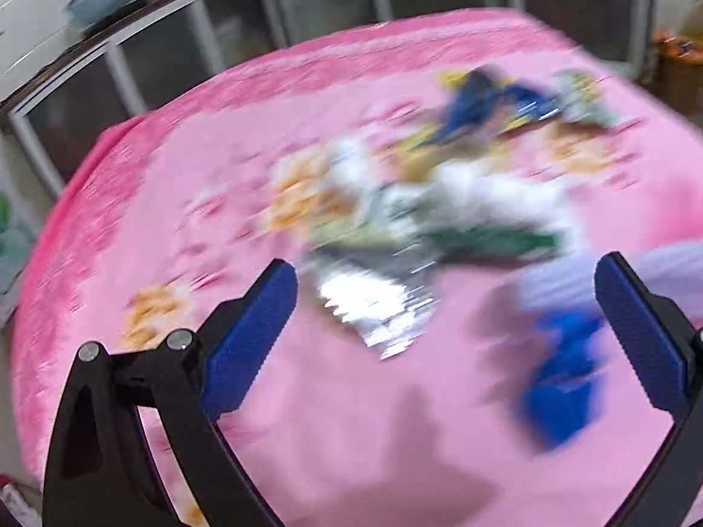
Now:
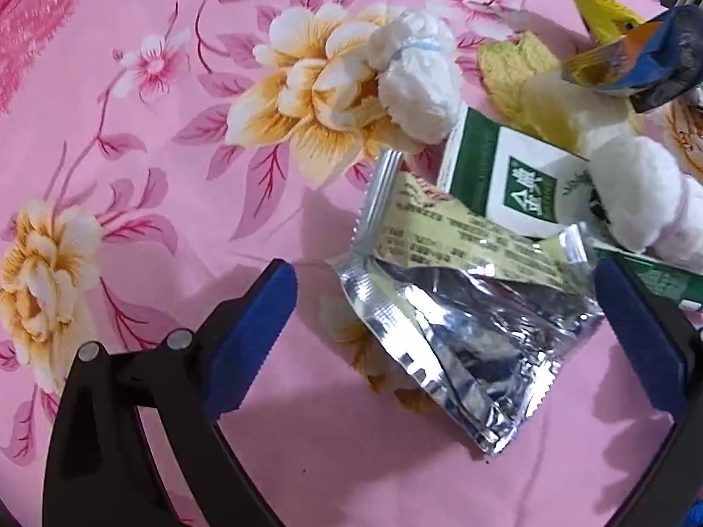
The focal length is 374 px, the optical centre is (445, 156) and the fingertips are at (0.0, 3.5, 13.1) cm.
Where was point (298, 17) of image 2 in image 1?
[288, 160]
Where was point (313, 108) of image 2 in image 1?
[303, 206]
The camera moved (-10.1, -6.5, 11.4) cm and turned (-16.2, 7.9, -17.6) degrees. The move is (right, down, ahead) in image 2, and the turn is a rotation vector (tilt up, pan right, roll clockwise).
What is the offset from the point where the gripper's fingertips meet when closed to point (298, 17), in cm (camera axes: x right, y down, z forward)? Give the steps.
Same point in image 1: (288, 160)
Lens distortion: large, but it mostly cancels out here
With the camera's turn undone = (288, 160) rotated by (16.2, -7.9, 17.6) degrees = (237, -15)
Parallax in x = 237 - 298 = -61 px
Pixels from centre = 237 - 445 = -208 px
Depth = (focal length * move right - pixels from centre * move ahead) / parallax = (374 * (-10.1) - (-208) * 11.4) / (-61) = (-3777.4 - (-2371.2)) / (-61) = -1406.2 / (-61) = 23.1 cm
Right of the camera: about -10.1 cm
Down from the camera: about -9.6 cm
From the fingertips = (right, down, depth) - fingertips = (-10.1, -9.6, 23.1) - (0.0, 3.5, 13.1) = (-10.1, -13.1, 10.0) cm
Between the fingers? no
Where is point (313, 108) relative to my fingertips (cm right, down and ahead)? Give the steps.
Same point in image 1: (303, 206)
Lens distortion: too large to triangulate
Estimated depth: about 18.5 cm
Right of the camera: about -6.8 cm
Down from the camera: about -2.5 cm
From the fingertips = (right, down, depth) - fingertips = (-6.8, -2.5, 18.5) - (0.0, 3.5, 13.1) = (-6.8, -6.0, 5.4) cm
Between the fingers? no
